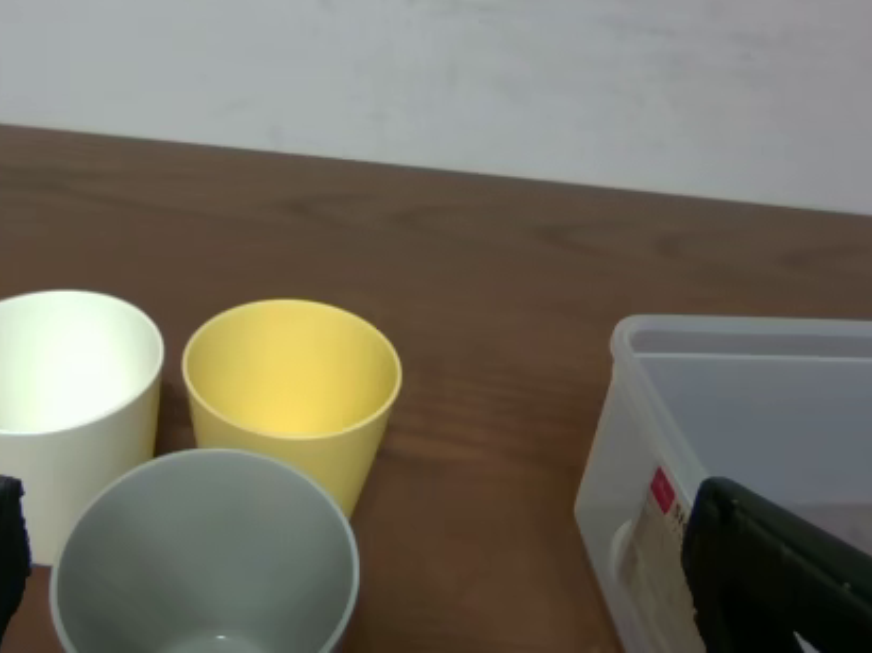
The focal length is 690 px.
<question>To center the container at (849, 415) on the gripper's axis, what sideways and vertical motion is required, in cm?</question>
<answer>Right 21.5 cm, down 11.2 cm.</answer>
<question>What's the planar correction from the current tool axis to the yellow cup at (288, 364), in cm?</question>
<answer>Left 2.4 cm, down 9.0 cm.</answer>
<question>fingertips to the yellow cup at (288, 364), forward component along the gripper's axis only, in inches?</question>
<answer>6.7 in.</answer>
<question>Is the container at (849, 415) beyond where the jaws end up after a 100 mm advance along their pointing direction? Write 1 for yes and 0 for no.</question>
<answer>1</answer>
